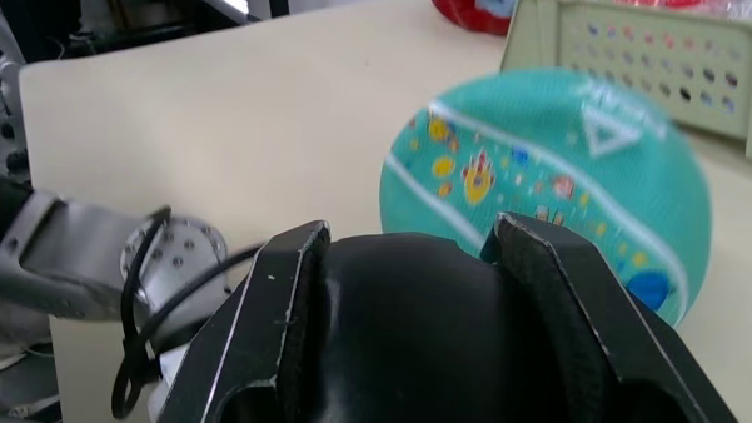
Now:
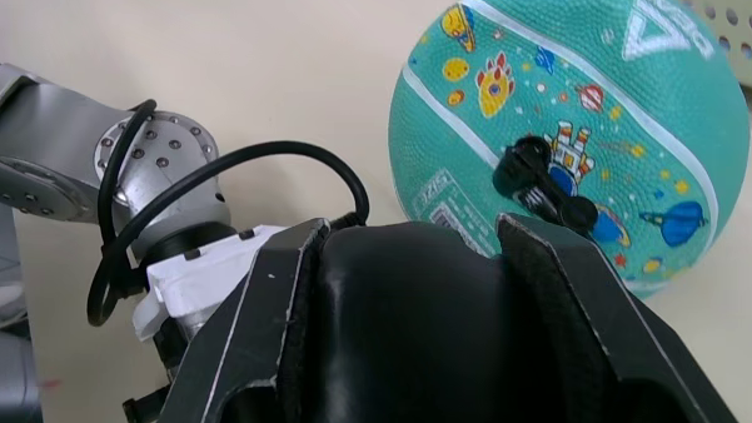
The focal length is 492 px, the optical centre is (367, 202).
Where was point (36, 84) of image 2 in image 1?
[66, 205]
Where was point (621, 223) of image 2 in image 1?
hidden
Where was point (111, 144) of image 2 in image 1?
[133, 249]
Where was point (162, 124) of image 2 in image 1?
[176, 227]
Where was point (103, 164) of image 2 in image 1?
[127, 267]
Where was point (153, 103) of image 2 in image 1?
[168, 209]
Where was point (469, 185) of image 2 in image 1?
hidden
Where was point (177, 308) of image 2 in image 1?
hidden
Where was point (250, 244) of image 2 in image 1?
hidden
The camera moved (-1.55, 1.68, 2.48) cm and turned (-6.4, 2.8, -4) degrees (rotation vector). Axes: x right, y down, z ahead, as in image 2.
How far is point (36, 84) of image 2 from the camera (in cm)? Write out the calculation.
Match in image 1: (66, 205)
Lens distortion: small
With the camera's turn undone = (66, 205) rotated by (6.4, -2.8, 4) degrees = (32, 126)
Parallax in y = 126 - 84 = 42 px
Pixels from centre = 126 - 202 = -76 px
Depth = (focal length × move down - pixels from centre × move ahead) / parallax = (492 × 1.68 - (-76) × 2.48) / 42 = (826.56 - (-188.48)) / 42 = 1015.04 / 42 = 24.2 cm
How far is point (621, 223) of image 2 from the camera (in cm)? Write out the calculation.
Match in image 1: hidden, so can't triangulate
Depth by eye ≈ 20.6 cm
